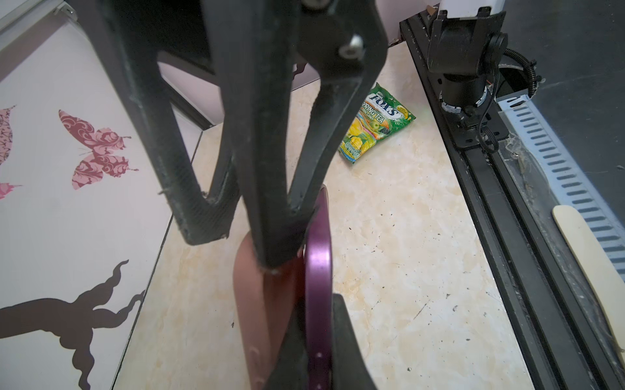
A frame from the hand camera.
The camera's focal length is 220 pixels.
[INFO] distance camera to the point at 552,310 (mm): 236
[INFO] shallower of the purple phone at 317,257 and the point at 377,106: purple phone at 317,257
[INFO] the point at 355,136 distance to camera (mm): 431
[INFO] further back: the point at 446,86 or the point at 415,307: point at 446,86
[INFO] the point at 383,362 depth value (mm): 278
